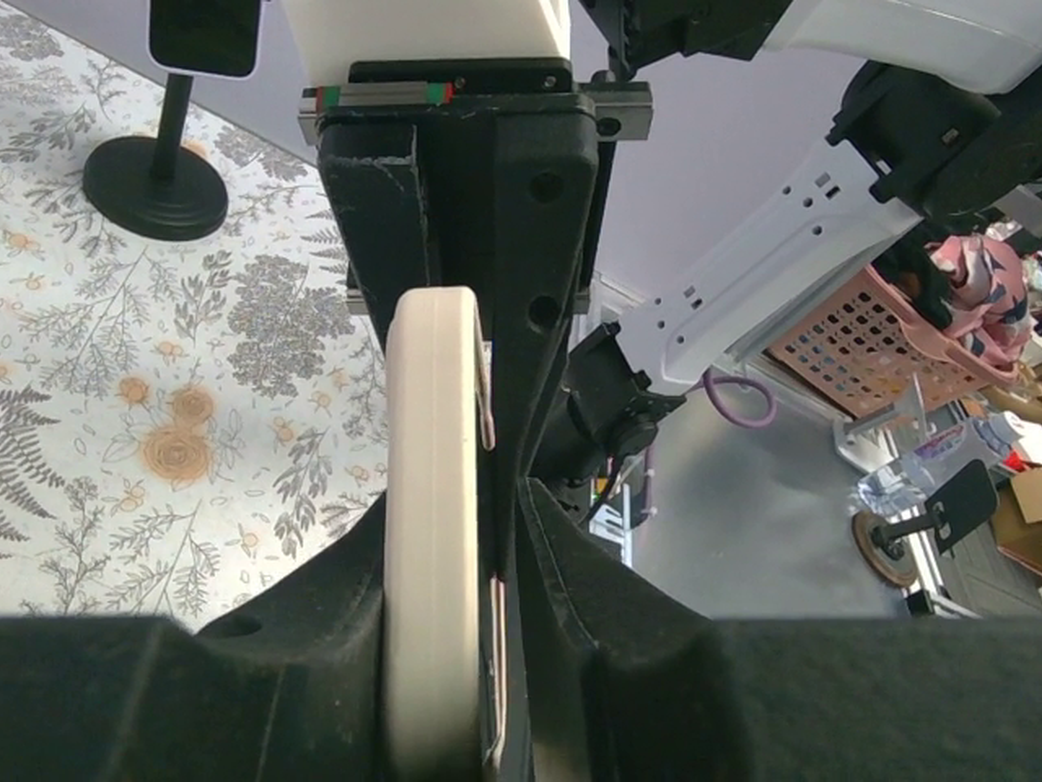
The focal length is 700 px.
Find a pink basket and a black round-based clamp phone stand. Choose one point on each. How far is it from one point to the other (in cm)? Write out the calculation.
Pink basket: pixel (865, 342), depth ~ 87.4 cm
Black round-based clamp phone stand: pixel (155, 188), depth ~ 57.7 cm
Offset across the image ~ 76.0 cm
Depth offset = 87.4 - 57.7 = 29.7 cm
Distance = sqrt(offset across the image**2 + depth offset**2) = sqrt(76.0**2 + 29.7**2) = 81.6 cm
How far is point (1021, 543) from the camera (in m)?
2.76
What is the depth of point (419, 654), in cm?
8.5
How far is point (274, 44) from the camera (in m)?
0.71
